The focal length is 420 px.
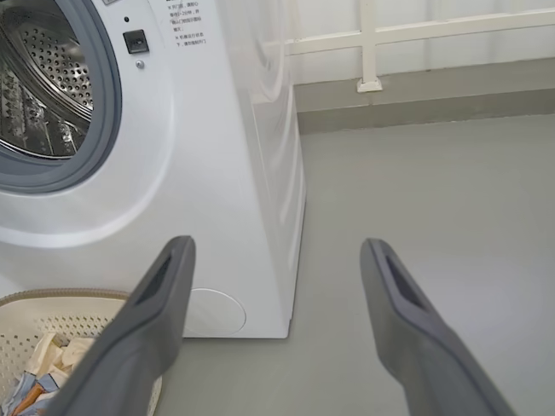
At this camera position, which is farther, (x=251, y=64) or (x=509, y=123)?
(x=509, y=123)

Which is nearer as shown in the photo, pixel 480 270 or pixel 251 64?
pixel 251 64

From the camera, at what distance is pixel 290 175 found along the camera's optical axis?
70.4cm

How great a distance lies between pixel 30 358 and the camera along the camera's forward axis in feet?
2.11

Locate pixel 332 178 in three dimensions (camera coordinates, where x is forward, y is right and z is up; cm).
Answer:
(99.2, 12.7, 6.9)

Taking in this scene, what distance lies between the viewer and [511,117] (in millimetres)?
1100

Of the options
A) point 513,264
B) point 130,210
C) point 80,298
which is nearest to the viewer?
point 130,210

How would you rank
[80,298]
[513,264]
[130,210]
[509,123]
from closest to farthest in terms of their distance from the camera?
[130,210], [80,298], [513,264], [509,123]

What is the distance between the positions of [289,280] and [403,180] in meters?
0.43

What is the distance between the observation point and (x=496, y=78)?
1144 millimetres

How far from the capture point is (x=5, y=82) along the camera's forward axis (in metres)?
0.65

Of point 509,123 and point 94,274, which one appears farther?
point 509,123

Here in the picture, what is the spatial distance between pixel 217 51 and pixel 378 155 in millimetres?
742

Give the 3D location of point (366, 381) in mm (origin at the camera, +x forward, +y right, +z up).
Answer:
(563, 114, -224)

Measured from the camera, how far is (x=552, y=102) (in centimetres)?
106.3

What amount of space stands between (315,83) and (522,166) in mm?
628

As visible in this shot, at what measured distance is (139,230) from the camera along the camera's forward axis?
0.52m

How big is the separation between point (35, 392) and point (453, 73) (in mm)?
1247

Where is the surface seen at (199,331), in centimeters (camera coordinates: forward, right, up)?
(62.4, -11.5, -18.0)

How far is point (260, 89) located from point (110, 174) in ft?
0.68

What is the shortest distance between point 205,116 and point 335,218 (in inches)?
19.40

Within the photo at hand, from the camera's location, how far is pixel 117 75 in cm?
42.0

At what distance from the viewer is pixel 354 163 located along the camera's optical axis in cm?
103.2
